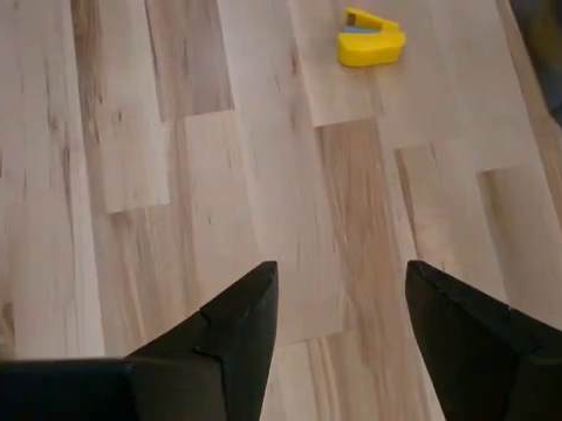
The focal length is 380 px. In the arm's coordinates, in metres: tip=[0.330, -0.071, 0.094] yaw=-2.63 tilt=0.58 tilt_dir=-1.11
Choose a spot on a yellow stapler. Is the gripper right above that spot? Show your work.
Yellow stapler: at (372, 36)
Going straight down, the gripper lands at: (327, 284)
Gap right in the picture ≈ 0.025 m
Gap up in the picture ≈ 0.139 m
Picture right, in the arm's axes = (cos(yaw), sin(yaw)) = (cos(-2.63), sin(-2.63)) = (-0.872, -0.490)
Picture up, in the arm's axes = (-sin(yaw), cos(yaw)) = (0.490, -0.872)
Move = gap right * picture right + gap up * picture up = 0.025 * (-0.872, -0.490) + 0.139 * (0.490, -0.872) = (0.046, -0.133) m
Goal = tip + move = (0.330, -0.071) + (0.046, -0.133) = (0.376, -0.204) m
Length of the move = sqrt(0.046^2 + (-0.133)^2) = 0.141 m
Lined up (within 0.02 m)? 0.141 >= 0.02, so no
